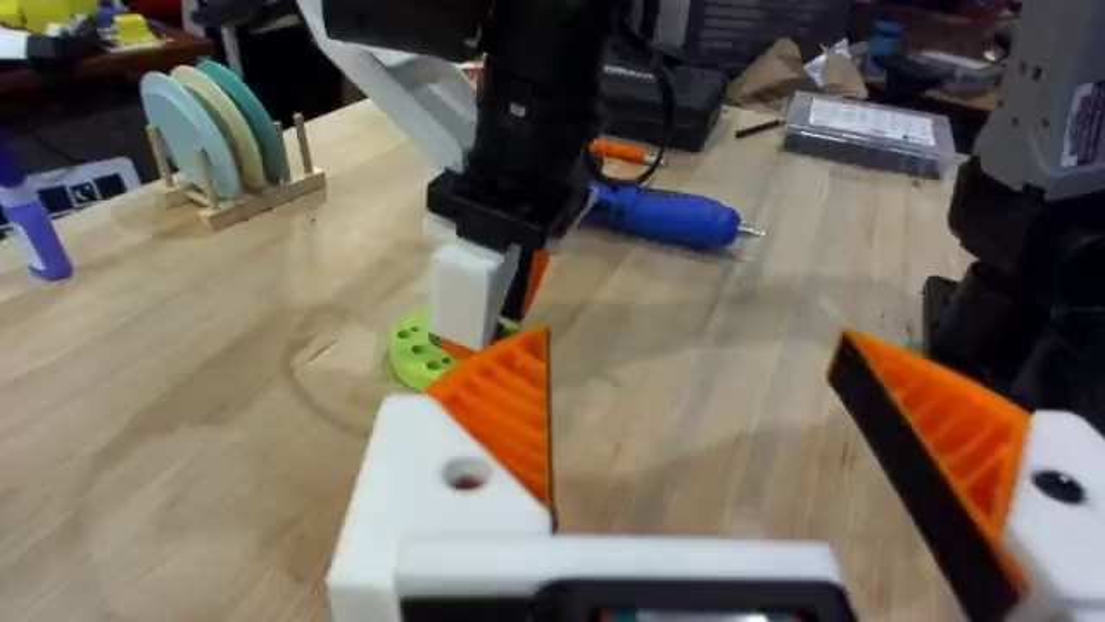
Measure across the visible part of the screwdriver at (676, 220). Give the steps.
True span ≈ 4.5 cm
Endpoints: (672, 243), (681, 193)
Apparent span = √((681 - 672)² + (243 - 193)²) = 51 px
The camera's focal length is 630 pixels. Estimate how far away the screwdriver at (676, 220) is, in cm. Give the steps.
Depth = focal length × true span / apparent span = 630 × 4.5 / 51 = 55.6 cm
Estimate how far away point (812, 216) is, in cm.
65.4
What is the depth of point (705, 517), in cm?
34.6
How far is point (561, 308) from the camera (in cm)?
49.4
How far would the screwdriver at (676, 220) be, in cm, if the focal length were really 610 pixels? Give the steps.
Depth = focal length × true span / apparent span = 610 × 4.5 / 51 = 53.8 cm
